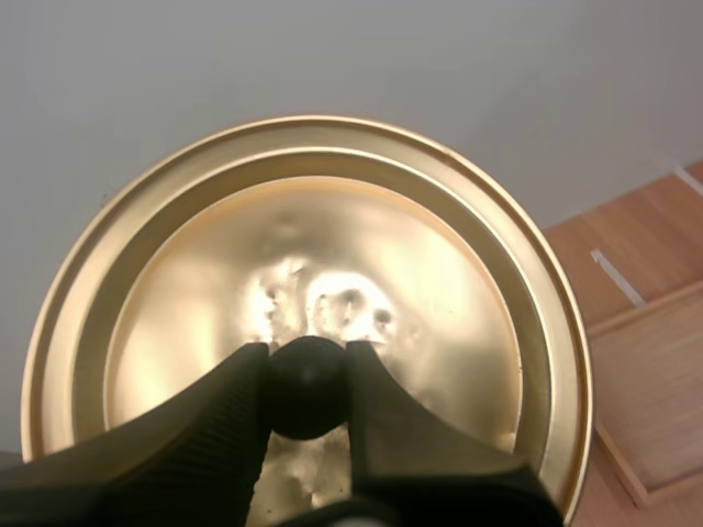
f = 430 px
[request] Is the golden lid at (438, 275) or is pixel (610, 68) the farther one from the camera?
[reply] pixel (610, 68)
[request] Distance between the golden lid at (438, 275) and pixel (26, 246) please
(Unit: inches) No need to be exact.
[reply] 13 inches
[request] Range to pixel (112, 83) in inches? No need to be exact.
[reply] 10 inches
[request] Measured from the camera, is pixel (651, 298) farther than pixel (26, 246)? Write 1 for yes and 0 for no.
[reply] 1
[request] I'd like the distance from the camera to pixel (131, 125). (Unit: inches) No need to be exact.
[reply] 11 inches
